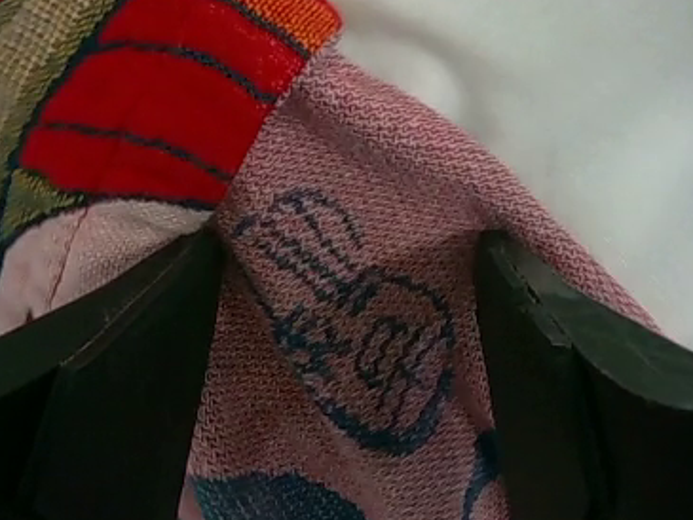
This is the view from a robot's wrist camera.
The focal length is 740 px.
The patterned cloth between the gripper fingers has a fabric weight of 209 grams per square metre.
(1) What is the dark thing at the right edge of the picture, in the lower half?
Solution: A black gripper finger
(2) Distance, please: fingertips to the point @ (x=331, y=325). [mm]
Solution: 17 mm
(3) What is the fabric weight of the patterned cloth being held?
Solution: 209 grams per square metre
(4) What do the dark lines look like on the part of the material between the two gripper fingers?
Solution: They form a rounded, bottle-like outline with loopy squiggles inside it.
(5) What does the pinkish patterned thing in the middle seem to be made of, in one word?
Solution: Fabric
